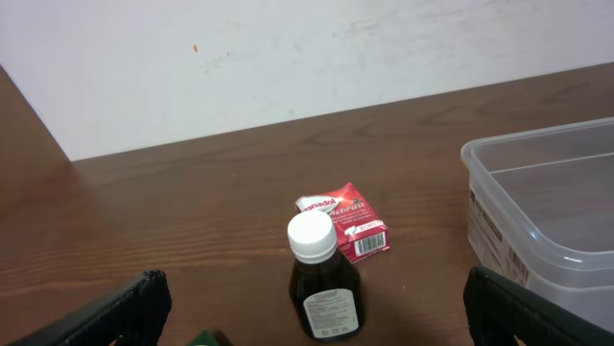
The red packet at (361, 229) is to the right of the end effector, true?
yes
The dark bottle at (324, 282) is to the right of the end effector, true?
yes
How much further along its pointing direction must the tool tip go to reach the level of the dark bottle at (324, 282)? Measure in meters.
0.083
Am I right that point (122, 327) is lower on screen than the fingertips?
yes
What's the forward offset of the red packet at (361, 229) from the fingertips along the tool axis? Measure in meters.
0.170
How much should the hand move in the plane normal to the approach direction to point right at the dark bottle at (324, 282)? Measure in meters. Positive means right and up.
(0.011, -0.083)
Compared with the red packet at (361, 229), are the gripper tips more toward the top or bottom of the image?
bottom
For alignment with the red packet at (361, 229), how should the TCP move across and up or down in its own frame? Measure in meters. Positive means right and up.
(0.049, -0.104)
